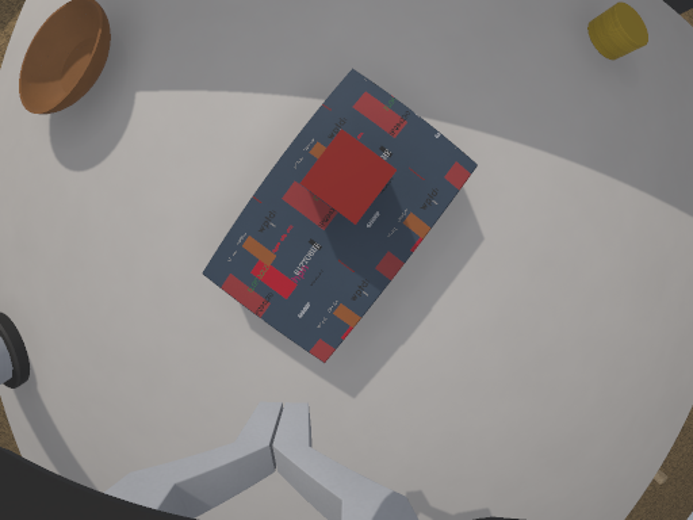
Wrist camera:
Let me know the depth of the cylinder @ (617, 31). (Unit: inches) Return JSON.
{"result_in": 6.5}
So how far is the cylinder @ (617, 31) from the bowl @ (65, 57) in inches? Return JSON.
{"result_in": 19.1}
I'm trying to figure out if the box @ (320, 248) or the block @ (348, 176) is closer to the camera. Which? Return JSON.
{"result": "block"}
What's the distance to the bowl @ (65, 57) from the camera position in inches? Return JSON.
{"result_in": 7.5}
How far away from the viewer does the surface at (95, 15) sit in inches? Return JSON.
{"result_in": 6.8}
